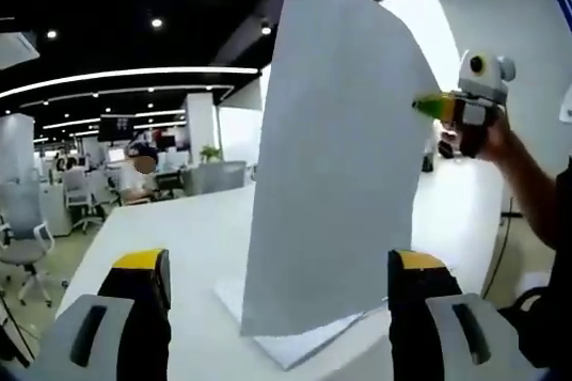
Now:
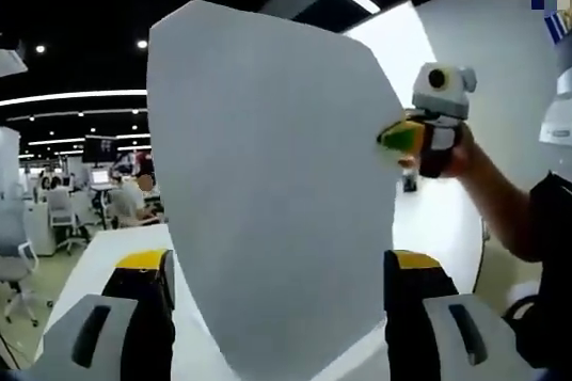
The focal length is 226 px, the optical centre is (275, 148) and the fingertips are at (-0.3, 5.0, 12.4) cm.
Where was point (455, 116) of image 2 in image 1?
[491, 100]
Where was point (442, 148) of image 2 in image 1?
[473, 123]
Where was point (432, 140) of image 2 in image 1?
[463, 114]
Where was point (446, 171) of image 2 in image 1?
[483, 151]
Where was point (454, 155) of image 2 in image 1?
[490, 137]
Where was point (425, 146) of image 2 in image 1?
[456, 118]
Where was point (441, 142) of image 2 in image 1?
[471, 117]
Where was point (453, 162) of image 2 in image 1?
[489, 144]
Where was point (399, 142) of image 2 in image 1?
[430, 108]
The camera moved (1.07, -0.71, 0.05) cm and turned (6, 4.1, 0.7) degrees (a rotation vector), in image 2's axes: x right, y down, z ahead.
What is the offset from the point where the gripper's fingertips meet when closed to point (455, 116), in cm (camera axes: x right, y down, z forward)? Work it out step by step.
Match in image 1: (491, 100)
Lens distortion: too large to triangulate
Depth by eye ≈ 21.5 cm
Right of the camera ≈ 22.6 cm
Down from the camera ≈ -3.9 cm
From the fingertips = (right, down, depth) - fingertips = (22.6, -3.9, 21.5) - (-0.3, 5.0, 12.4) = (22.9, -8.9, 9.1) cm
Between the fingers? no
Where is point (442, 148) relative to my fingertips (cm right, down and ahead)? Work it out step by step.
Match in image 1: (473, 123)
Lens distortion: too large to triangulate
Depth by eye ≈ 19.0 cm
Right of the camera ≈ 17.6 cm
Down from the camera ≈ 0.1 cm
From the fingertips = (right, down, depth) - fingertips = (17.6, 0.1, 19.0) - (-0.3, 5.0, 12.4) = (17.9, -4.9, 6.6) cm
Between the fingers? no
